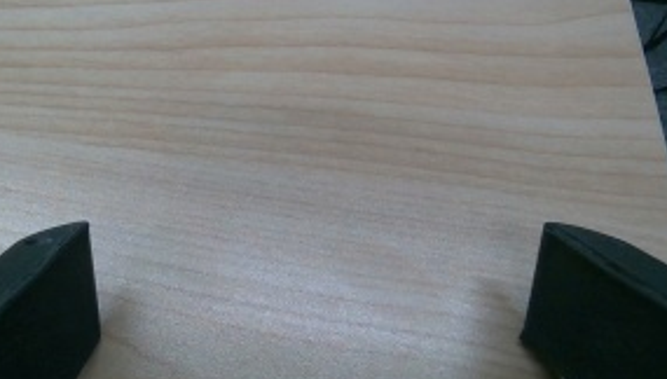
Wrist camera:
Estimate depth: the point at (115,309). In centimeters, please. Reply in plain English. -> 9.9 centimeters, roughly.
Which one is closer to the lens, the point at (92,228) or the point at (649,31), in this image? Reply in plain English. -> Going with the point at (92,228).
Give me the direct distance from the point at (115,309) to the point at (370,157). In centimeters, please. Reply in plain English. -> Straight line: 6.8 centimeters.
